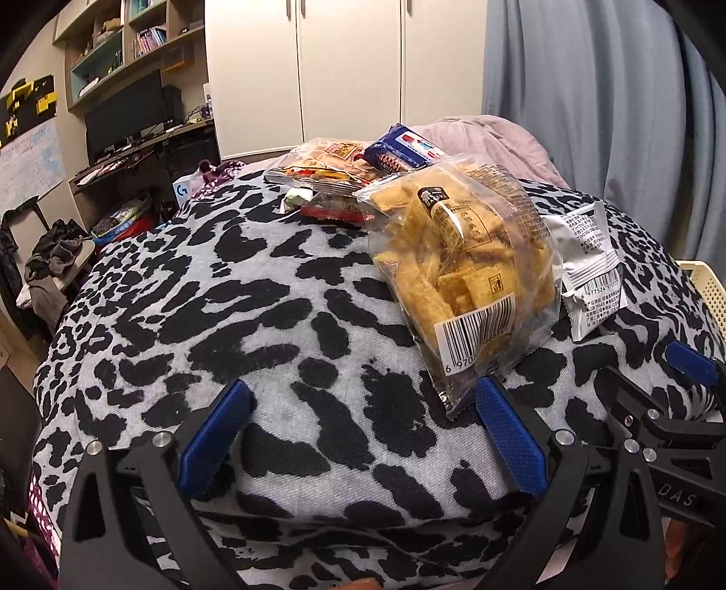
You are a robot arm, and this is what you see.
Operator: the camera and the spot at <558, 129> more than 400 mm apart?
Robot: Yes.
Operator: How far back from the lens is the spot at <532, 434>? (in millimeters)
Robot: Its depth is about 68 mm.
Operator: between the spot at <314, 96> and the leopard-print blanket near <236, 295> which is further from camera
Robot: The spot at <314, 96> is deeper.
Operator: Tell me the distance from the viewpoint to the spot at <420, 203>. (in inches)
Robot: The depth is 4.4 in.
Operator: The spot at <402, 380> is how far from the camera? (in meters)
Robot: Looks like 0.122 m.
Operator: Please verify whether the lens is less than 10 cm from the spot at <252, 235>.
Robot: No.
